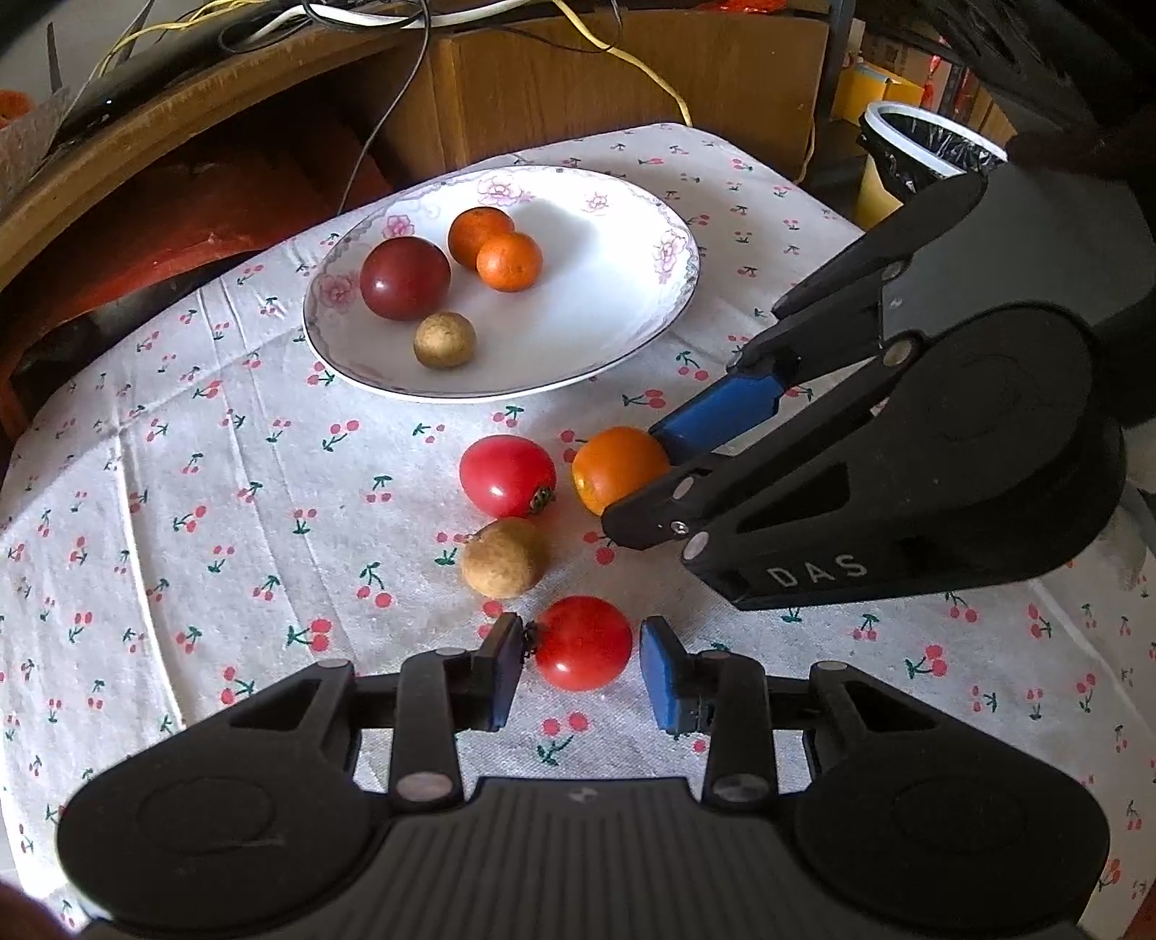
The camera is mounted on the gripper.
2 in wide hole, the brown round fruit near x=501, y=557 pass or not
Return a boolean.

True

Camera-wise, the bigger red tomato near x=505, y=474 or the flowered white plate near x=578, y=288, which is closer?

The bigger red tomato, by the look of it.

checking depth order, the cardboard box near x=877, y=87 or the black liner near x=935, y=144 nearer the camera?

The black liner is closer to the camera.

